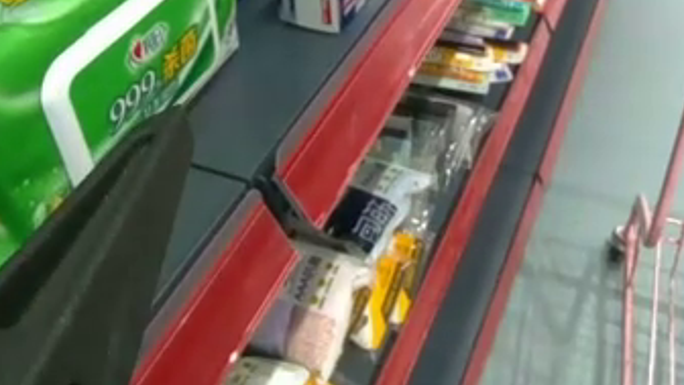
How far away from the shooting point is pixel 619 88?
5.702 feet

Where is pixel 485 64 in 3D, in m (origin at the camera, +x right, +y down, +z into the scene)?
(0.229, -0.200, 1.029)

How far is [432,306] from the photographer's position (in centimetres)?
79.6

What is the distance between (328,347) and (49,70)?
1.559ft

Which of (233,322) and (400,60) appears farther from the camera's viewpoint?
(400,60)

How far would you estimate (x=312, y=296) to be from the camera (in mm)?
694

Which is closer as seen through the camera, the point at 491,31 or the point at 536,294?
the point at 491,31

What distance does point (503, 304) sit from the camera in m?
1.21

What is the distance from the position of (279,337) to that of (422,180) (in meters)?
0.24

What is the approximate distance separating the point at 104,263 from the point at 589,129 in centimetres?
168.5

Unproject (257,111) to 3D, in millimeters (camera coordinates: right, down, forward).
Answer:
(-44, -44, 366)

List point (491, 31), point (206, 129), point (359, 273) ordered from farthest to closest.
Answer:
1. point (491, 31)
2. point (359, 273)
3. point (206, 129)

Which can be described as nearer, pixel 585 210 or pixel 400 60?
pixel 400 60

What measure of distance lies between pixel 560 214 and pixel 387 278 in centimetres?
85.0

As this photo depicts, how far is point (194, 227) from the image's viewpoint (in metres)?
0.32

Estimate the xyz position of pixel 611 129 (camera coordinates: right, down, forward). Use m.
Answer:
(0.687, -0.157, 1.636)

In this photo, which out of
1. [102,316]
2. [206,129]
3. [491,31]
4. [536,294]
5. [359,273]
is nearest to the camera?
[102,316]

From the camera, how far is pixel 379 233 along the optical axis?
0.72m

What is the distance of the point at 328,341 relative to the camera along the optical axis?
0.69 m

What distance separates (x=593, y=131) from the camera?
1.63 m

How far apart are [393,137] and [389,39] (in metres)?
0.46

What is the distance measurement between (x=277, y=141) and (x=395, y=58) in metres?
0.12

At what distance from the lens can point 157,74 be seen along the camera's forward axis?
0.32 metres
